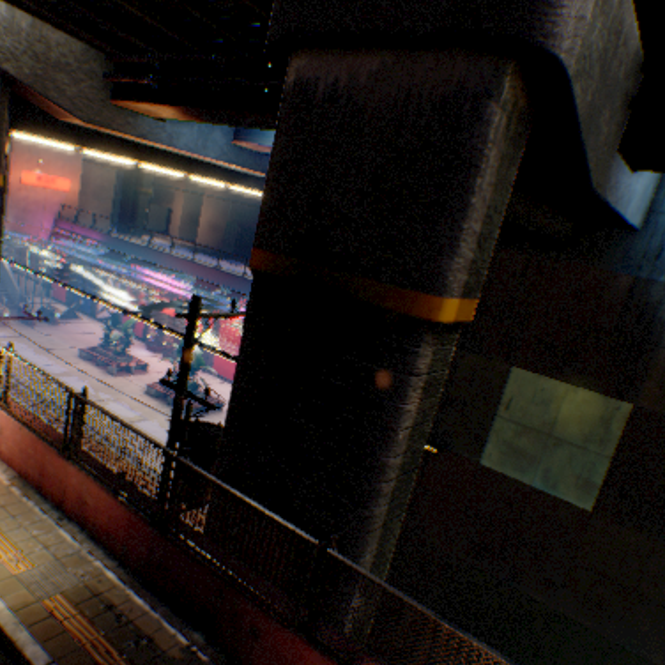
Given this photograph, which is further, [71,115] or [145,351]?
[145,351]

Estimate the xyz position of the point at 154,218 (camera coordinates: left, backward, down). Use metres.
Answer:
(23.66, -73.53, -14.89)

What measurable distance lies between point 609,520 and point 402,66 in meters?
12.8

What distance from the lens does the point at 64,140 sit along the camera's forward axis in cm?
1750

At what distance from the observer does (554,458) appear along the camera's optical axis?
15.8 m

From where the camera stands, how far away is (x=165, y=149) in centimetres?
2018

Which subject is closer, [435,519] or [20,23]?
[20,23]

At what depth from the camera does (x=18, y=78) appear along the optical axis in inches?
575

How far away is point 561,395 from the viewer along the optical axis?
15.6 m

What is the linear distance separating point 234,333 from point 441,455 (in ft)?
74.5

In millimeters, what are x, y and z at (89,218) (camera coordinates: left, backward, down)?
(24324, -54774, -11262)

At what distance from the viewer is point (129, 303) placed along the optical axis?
43.4 m

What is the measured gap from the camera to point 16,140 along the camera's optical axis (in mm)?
44336

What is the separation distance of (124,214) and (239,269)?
16663mm

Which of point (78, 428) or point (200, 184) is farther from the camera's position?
point (200, 184)

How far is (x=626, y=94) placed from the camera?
9361 millimetres

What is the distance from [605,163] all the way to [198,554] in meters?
8.61

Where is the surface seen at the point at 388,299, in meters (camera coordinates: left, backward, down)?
(-0.69, -7.55, -0.40)

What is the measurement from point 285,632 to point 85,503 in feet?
13.7

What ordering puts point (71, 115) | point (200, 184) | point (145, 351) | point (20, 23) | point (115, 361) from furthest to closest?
point (200, 184) > point (145, 351) > point (115, 361) > point (71, 115) > point (20, 23)

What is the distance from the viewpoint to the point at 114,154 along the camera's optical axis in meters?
19.1

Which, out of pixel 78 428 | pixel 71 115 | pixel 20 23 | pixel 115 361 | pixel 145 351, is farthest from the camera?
pixel 145 351

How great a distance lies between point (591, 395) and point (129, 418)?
21738 mm
